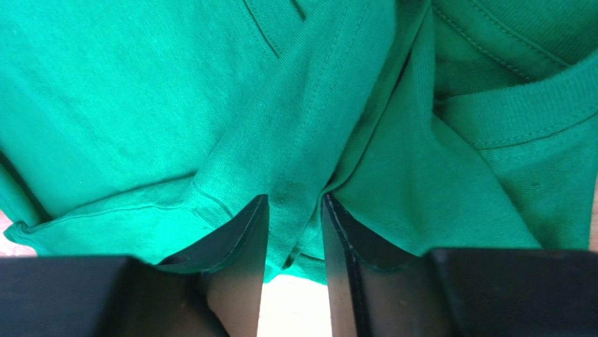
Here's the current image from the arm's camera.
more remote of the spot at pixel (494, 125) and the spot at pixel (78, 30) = the spot at pixel (78, 30)
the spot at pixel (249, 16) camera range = 5.3 in
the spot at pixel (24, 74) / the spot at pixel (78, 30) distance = 3.4 in
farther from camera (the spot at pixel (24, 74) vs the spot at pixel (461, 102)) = the spot at pixel (24, 74)
